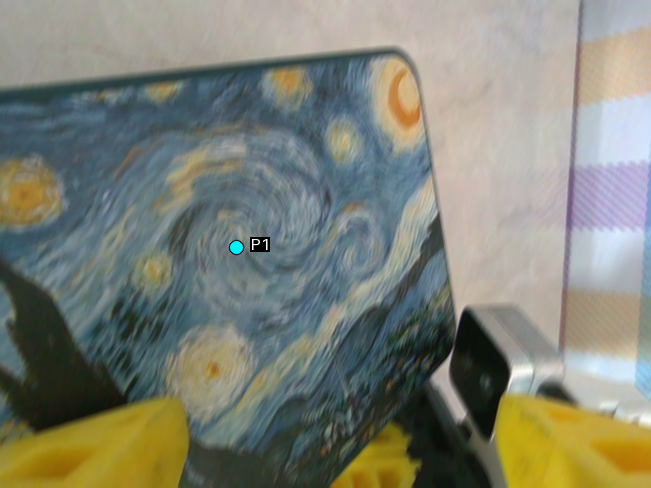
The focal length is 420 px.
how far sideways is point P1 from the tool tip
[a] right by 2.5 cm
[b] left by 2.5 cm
b
